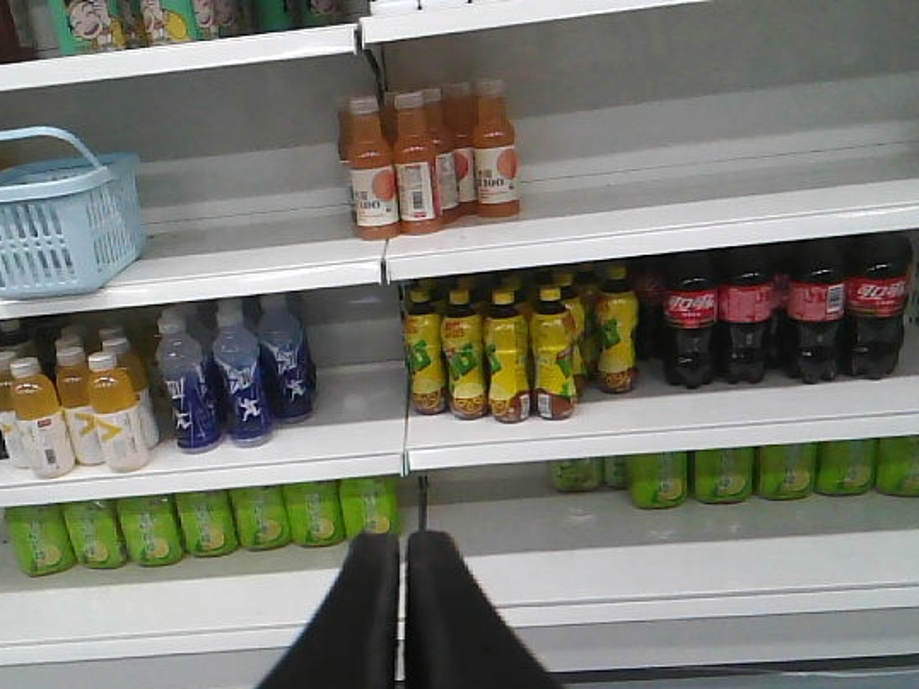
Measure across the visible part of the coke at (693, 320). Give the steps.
Physical span ≈ 7.2 cm
Edges: (665, 320), (714, 320)
Apparent span = 714 − 665 = 49 px
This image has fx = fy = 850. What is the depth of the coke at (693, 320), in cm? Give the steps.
Depth = focal length × physical span / apparent span = 850 × 7.2 / 49 = 124.9 cm
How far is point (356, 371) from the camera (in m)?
1.571
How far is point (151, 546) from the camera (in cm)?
150.3
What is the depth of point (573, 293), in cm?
127.2
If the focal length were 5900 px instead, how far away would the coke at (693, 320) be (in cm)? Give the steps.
Depth = focal length × physical span / apparent span = 5900 × 7.2 / 49 = 866.9 cm
